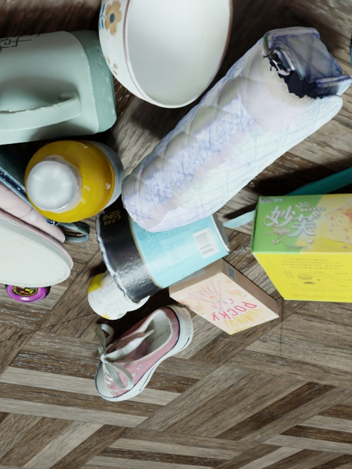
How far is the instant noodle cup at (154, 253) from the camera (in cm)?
64.9
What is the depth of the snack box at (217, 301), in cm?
82.6
